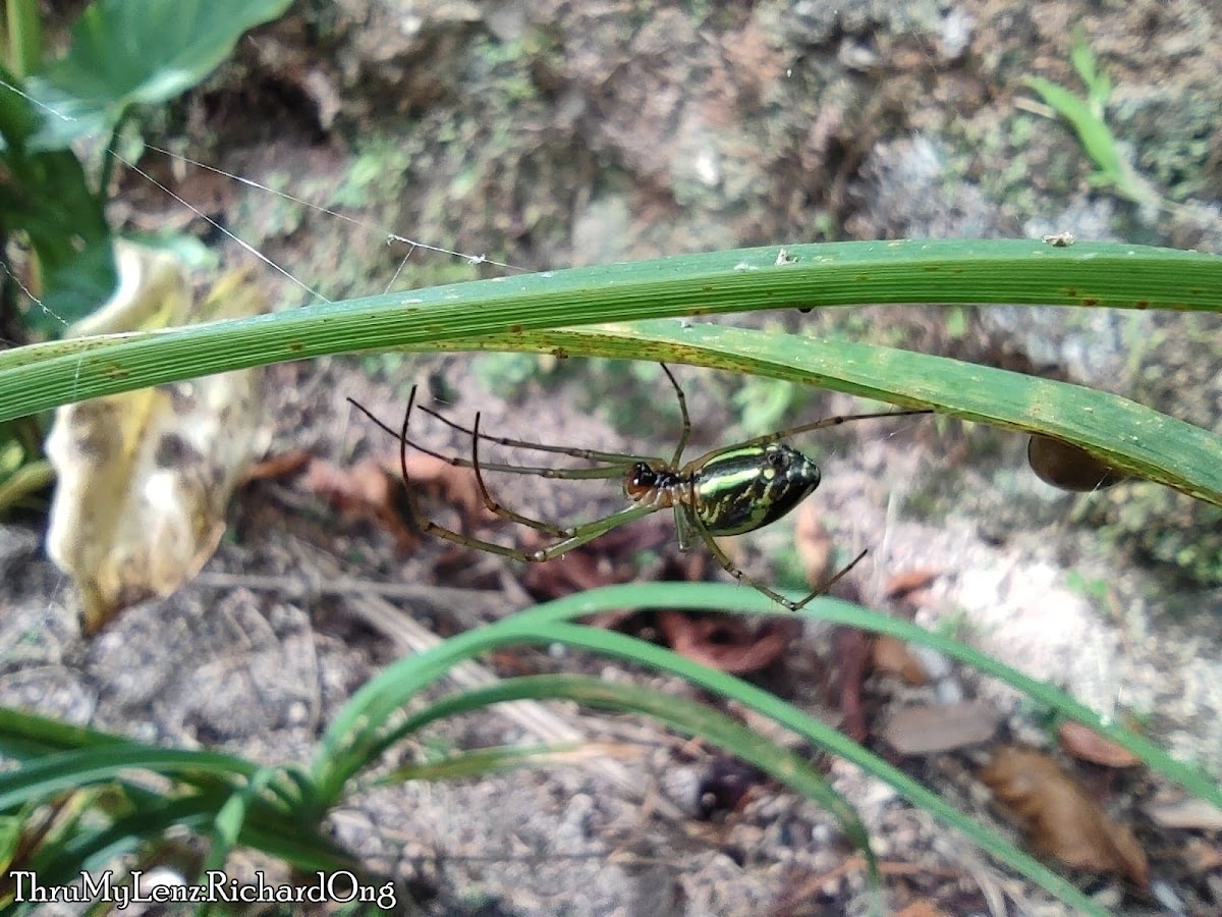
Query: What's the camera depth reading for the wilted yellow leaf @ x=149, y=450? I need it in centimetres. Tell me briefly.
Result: Looking through the camera, the wilted yellow leaf @ x=149, y=450 is about 8.3 cm away.
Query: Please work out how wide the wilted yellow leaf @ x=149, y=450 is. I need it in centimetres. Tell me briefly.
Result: The wilted yellow leaf @ x=149, y=450 is approximately 1.7 cm in width.
